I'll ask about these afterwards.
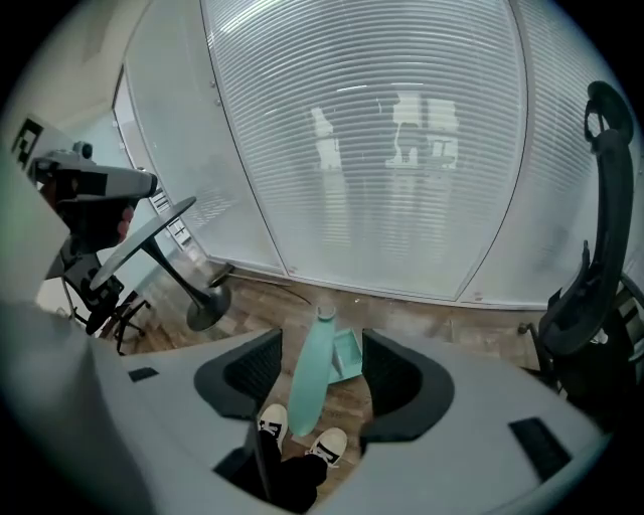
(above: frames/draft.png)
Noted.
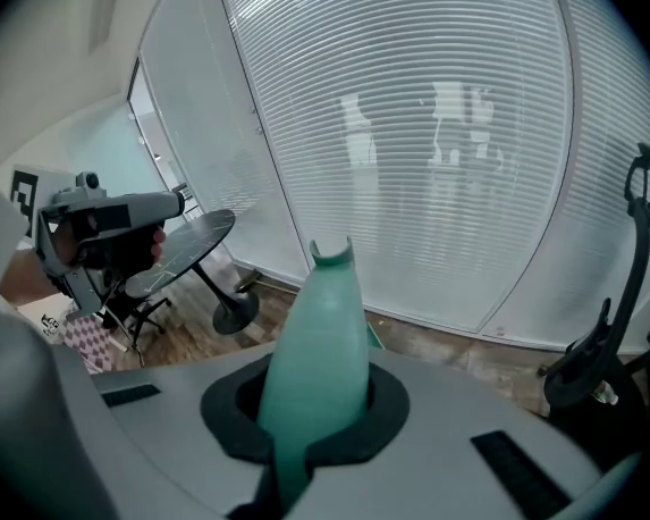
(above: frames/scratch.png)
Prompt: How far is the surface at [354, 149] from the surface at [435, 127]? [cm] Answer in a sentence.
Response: The distance is about 28.1 centimetres.

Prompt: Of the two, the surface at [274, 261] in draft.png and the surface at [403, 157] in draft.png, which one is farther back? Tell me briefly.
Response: The surface at [274, 261] in draft.png, by depth.

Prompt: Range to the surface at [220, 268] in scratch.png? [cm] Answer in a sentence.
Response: Its depth is about 183.0 centimetres.

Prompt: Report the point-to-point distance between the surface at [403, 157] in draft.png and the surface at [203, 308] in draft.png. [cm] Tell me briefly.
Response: Around 150.7 centimetres.

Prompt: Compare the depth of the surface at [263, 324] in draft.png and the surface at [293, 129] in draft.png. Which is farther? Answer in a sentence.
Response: The surface at [263, 324] in draft.png is more distant.

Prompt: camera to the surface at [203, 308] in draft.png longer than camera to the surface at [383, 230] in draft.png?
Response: Yes

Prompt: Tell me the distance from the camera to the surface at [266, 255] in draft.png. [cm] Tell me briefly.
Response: Maybe 109.6 centimetres.

